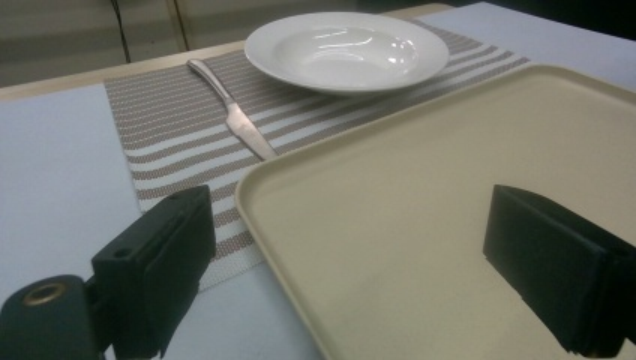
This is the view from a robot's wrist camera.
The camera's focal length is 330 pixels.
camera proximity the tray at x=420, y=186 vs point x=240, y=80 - the tray at x=420, y=186
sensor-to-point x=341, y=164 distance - 0.244 metres
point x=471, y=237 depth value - 0.198 metres
